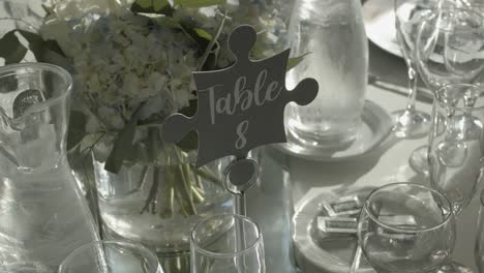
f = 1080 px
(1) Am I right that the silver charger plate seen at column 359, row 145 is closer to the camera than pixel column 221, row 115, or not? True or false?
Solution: false
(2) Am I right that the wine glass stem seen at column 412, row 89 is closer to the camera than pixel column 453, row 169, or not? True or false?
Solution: false
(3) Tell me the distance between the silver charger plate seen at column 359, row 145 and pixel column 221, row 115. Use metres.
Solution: around 0.4 meters
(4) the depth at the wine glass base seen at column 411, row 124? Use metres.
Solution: around 1.7 meters
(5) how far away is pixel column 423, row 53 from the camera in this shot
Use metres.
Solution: around 1.6 meters
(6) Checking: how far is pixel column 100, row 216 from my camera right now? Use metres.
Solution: around 1.5 meters
